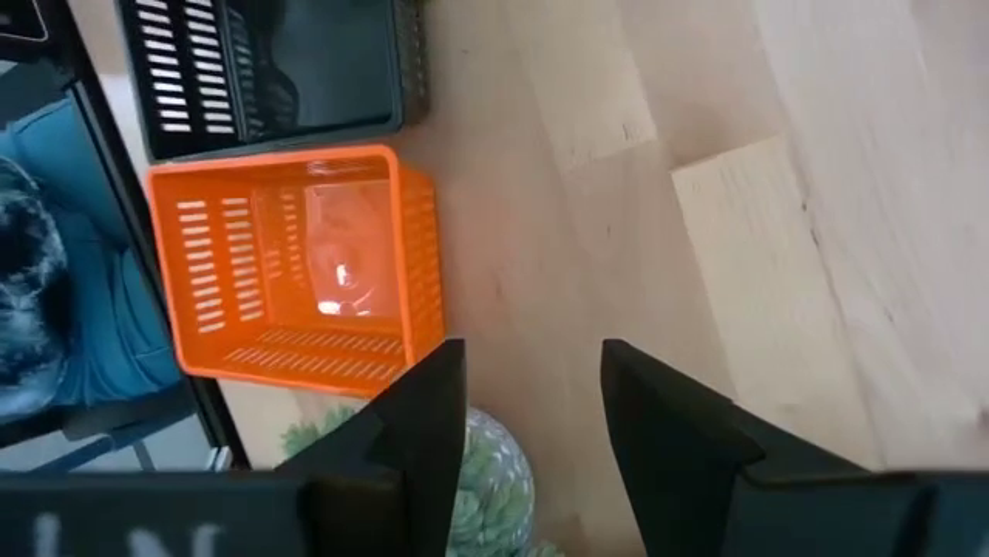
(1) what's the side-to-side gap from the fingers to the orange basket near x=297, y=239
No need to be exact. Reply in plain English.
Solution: Just about 127 mm left.
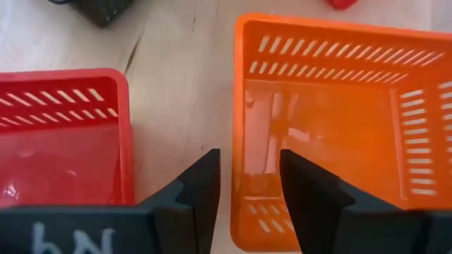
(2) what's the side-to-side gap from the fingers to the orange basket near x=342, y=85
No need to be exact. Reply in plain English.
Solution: Just about 79 mm right.
